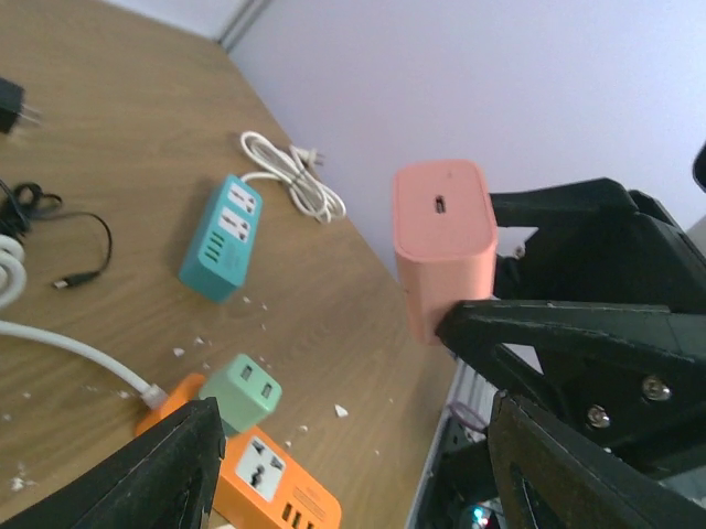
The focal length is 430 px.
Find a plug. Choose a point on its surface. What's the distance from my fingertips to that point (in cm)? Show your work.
Where the fingertips would meet: at (354, 424), depth ~ 9.5 cm
Plug: at (244, 388), depth ~ 27.1 cm
Forward = object depth - fingertip depth = 27.1 - 9.5 = 17.6 cm
Right of the fingertips ~ -6.8 cm
Down from the fingertips ~ 4.1 cm
Total distance = sqrt(forward**2 + right**2 + down**2) = sqrt(17.6**2 + (-6.8)**2 + 4.1**2) = 19.3 cm
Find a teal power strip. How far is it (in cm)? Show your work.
Pixel: (214, 269)
Edge pixels: (198, 227), (252, 250)
Size in the image = sqrt((252 - 198)**2 + (250 - 227)**2) = 59 px
True size ~ 5.5 cm
Depth = focal length * true size / size in the image = 430 * 5.5 / 59 = 40.1 cm
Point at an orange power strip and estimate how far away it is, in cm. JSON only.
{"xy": [266, 490], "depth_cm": 29.3}
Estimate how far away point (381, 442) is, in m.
0.467
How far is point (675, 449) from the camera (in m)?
0.129
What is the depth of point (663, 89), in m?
0.583
